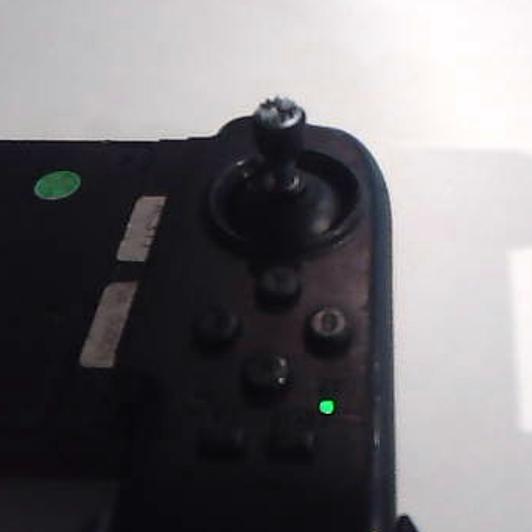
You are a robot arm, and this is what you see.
How far ahead, along the approach direction, is the green light at [327, 408] from the gripper fingers? 1.2 centimetres
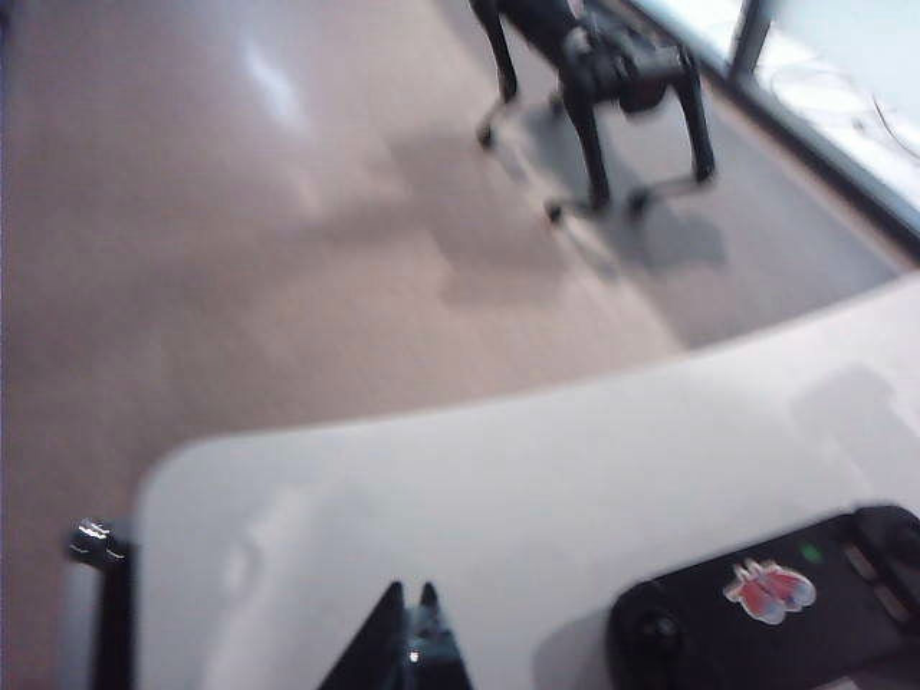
How far ahead, along the approach direction, is the remote control at [776, 620] from the gripper fingers? 18.5 centimetres
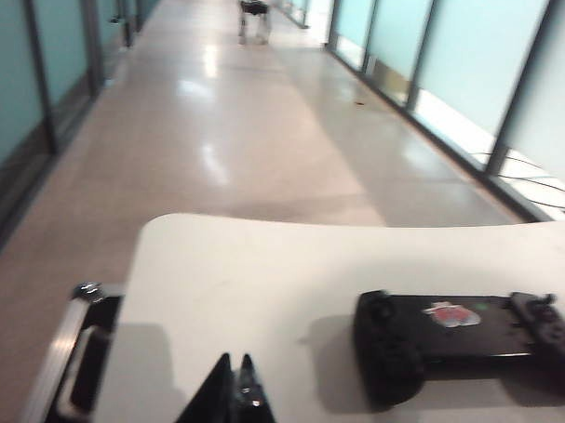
How far ahead, along the approach direction, is the remote control at [453, 334] from the gripper fingers? 22.8 centimetres
